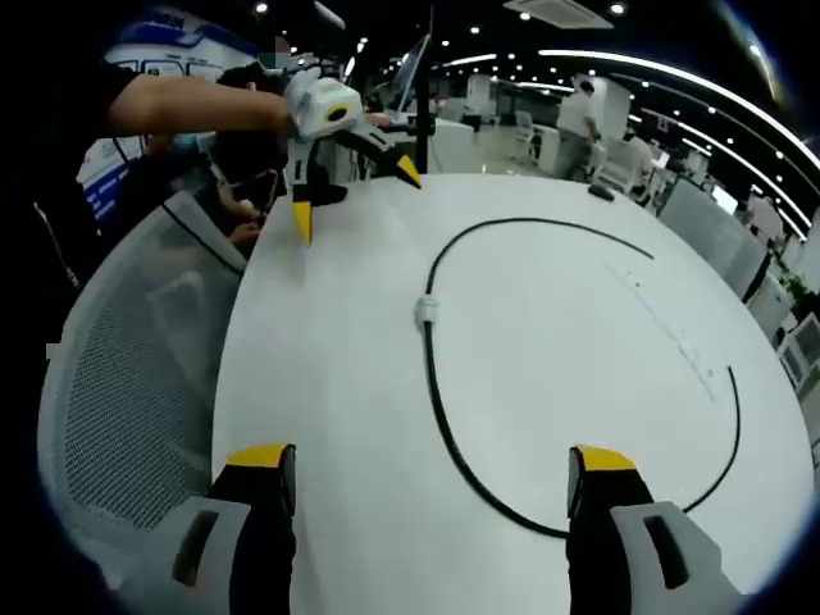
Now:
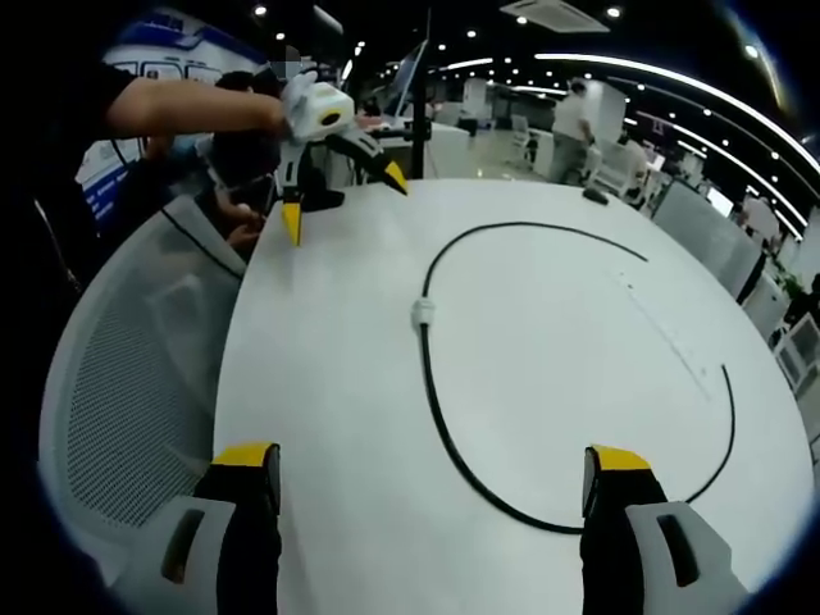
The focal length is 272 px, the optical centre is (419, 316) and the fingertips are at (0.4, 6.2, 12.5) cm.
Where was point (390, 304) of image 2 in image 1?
[394, 299]
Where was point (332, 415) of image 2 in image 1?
[339, 413]
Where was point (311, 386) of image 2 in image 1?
[318, 383]
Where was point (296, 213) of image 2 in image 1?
[307, 211]
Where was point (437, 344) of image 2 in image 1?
[441, 342]
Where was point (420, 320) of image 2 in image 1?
[423, 317]
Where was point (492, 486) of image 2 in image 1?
[493, 489]
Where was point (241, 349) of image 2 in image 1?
[244, 344]
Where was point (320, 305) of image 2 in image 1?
[326, 301]
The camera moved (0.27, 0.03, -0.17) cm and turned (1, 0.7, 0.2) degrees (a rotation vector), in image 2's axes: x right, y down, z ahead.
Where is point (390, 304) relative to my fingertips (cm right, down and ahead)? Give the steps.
In image 1: (394, 299)
Lens distortion: small
With the camera's turn undone = (394, 299) rotated by (-1, -0.7, -0.2) degrees = (391, 304)
Disparity in x = 391 - 390 = 1 px, too small to triangulate
Depth ≈ 31.2 cm
Right of the camera = (x - centre x) × depth / focal length = (390 - 419) × 31.2 / 272 = -3.3 cm
Down from the camera = (y - centre y) × depth / focal length = (304 - 316) × 31.2 / 272 = -1.4 cm
From the fingertips = (right, down, depth) - fingertips = (-3.3, -1.4, 31.2) - (0.4, 6.2, 12.5) = (-3.7, -7.6, 18.7) cm
Would closing now pinch that exact spot? no
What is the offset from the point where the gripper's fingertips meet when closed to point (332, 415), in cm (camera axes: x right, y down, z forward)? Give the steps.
In image 1: (339, 413)
Lens distortion: small
With the camera's turn undone = (339, 413) rotated by (-1, -0.7, -0.2) degrees = (335, 419)
Disparity in y = 419 - 415 = 4 px, too small to triangulate
Depth ≈ 21.2 cm
Right of the camera ≈ -7.4 cm
Down from the camera ≈ 8.4 cm
From the fingertips = (right, down, depth) - fingertips = (-7.4, 8.4, 21.2) - (0.4, 6.2, 12.5) = (-7.8, 2.2, 8.7) cm
Would closing now pinch that exact spot? no
